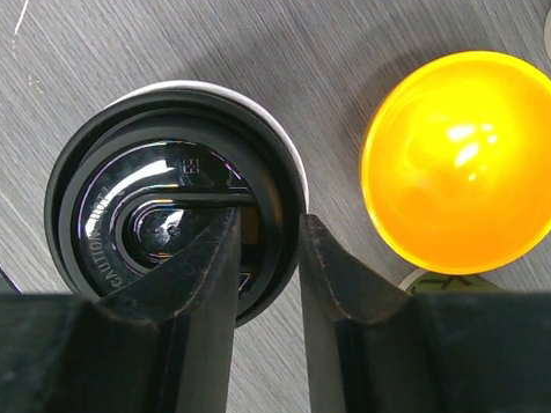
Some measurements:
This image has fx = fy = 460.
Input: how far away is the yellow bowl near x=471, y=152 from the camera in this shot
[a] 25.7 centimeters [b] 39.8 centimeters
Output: a
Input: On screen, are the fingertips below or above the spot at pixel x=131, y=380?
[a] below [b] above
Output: b
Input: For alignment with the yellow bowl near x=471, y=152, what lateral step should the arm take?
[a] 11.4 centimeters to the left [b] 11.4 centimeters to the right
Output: b
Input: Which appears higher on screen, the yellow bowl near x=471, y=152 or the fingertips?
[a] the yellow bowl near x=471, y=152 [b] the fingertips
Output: a
